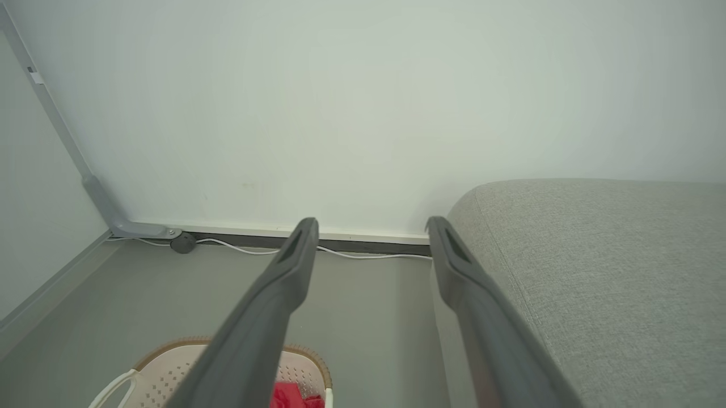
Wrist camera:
What is the distance between the camera and the surface at [150, 330]?
a: 532 mm
b: 1150 mm
Answer: a
What is the depth value of the surface at [95, 204]?
a: 641 mm
b: 988 mm
Answer: a
The surface at [202, 127] — depth?
a: 268 mm
b: 2481 mm
c: 1182 mm
d: 563 mm
Answer: d
Work out how far the surface at [233, 184] is from the camera's viewpoint.
a: 181 mm
b: 634 mm
c: 275 mm
d: 418 mm
Answer: b
Am I right that the surface at [74, 305] is closer to the camera than the surface at [642, 386], or not?
a: Yes
b: No
Answer: b
Need depth of the surface at [426, 322] from the camera.
a: 544 mm
b: 1034 mm
c: 286 mm
Answer: a
What is the Euclidean distance between the surface at [150, 330] and the surface at [202, 127]?
a: 191 mm
b: 410 mm
c: 882 mm
d: 89 mm
Answer: b
